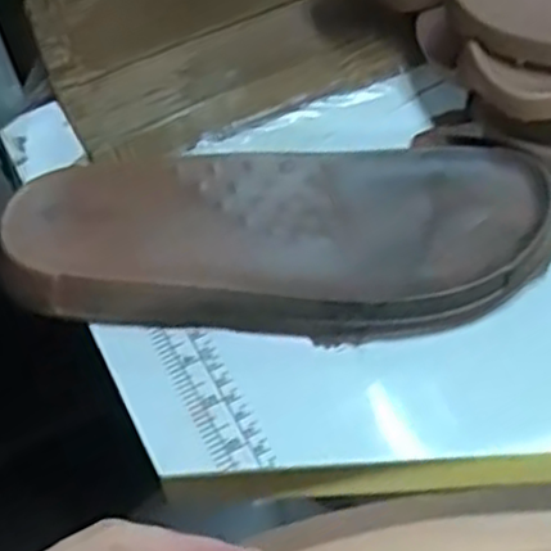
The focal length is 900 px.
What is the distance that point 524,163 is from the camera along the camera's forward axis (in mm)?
482

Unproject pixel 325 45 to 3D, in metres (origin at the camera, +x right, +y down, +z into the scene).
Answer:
(0.032, -0.147, 0.566)

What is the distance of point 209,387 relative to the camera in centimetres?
44.1

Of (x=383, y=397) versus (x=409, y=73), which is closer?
(x=383, y=397)

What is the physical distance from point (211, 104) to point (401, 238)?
155mm

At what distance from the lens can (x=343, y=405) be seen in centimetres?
44.1

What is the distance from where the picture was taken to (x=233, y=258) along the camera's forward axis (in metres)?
0.45

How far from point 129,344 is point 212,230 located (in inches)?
2.83

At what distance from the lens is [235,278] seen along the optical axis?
1.469 ft

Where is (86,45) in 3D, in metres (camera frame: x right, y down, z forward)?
(-0.115, -0.140, 0.542)

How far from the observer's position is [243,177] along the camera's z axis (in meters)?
0.47

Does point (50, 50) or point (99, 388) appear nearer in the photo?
point (50, 50)

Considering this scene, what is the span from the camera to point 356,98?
1.782ft

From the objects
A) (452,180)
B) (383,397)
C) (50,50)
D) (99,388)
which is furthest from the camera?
(99,388)

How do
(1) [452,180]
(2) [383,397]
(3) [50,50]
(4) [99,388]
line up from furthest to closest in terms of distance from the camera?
1. (4) [99,388]
2. (3) [50,50]
3. (1) [452,180]
4. (2) [383,397]

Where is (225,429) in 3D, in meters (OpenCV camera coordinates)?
(-0.024, 0.073, 0.427)

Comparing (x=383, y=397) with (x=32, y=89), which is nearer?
(x=383, y=397)

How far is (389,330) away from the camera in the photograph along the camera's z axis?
44.4 centimetres

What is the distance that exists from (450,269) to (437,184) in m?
0.05

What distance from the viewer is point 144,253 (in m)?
0.46

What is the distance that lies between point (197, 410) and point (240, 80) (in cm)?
22.0

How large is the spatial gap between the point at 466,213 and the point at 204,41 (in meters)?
0.21

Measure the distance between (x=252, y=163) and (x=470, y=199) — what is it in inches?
4.65
